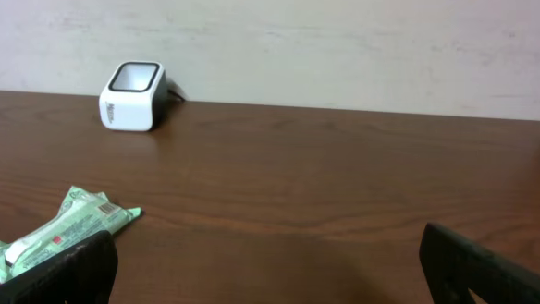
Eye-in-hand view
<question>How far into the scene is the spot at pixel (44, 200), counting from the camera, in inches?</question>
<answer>Roughly 13.6 in.</answer>
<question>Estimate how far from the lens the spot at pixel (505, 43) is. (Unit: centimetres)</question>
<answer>It's 52.1 cm away.</answer>
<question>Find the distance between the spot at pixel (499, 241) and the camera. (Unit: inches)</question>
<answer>It's roughly 12.6 in from the lens.</answer>
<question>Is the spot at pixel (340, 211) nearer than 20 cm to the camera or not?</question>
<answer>no</answer>
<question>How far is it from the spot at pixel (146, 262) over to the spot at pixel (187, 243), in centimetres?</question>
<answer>Roughly 4.1 cm.</answer>
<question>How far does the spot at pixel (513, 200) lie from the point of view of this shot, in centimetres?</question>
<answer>37.7 cm.</answer>
